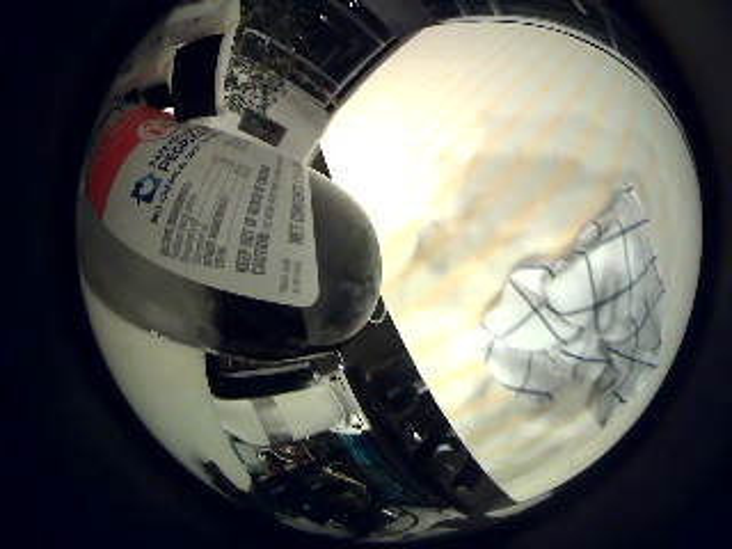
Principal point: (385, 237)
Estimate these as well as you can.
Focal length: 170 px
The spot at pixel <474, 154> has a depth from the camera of 29.5 centimetres.
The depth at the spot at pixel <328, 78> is 219.1 centimetres.
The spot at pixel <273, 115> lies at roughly 201.1 centimetres from the camera.
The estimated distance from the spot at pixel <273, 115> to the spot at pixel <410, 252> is 301.3 centimetres.
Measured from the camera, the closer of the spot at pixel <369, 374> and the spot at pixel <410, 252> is the spot at pixel <410, 252>.
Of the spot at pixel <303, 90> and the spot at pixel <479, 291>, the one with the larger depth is the spot at pixel <303, 90>.
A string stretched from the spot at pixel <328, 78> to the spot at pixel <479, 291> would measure 339.3 centimetres.
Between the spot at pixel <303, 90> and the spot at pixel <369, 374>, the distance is 335.8 centimetres.
